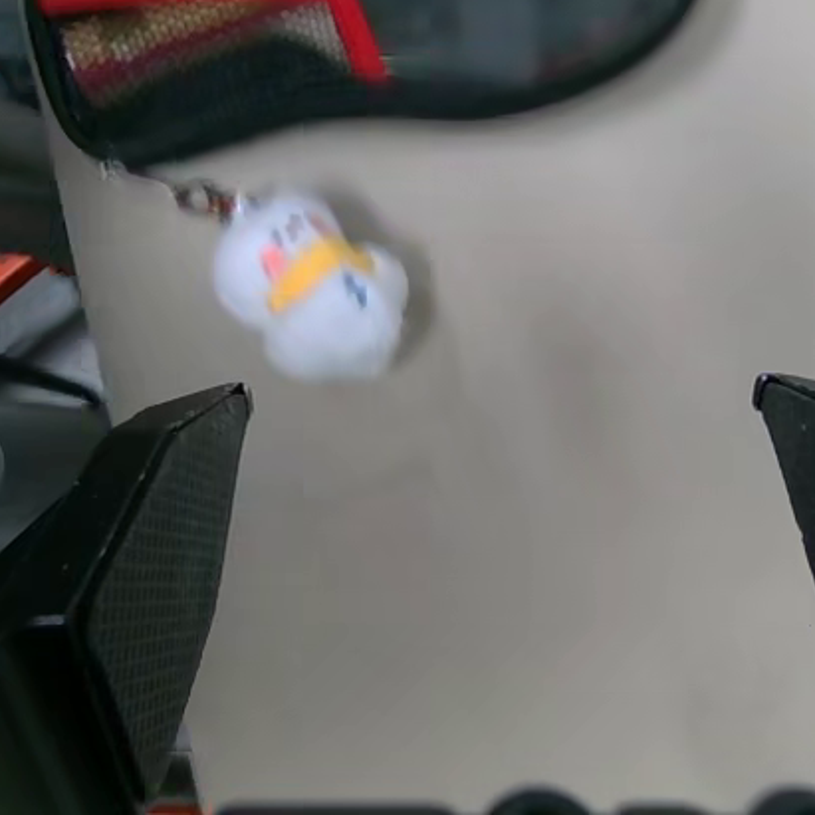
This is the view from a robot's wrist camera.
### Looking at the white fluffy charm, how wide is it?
It measures about 4.3 cm.

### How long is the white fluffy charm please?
Best guess, 6.8 cm.

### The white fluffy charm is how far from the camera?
I'd estimate 24.2 cm.

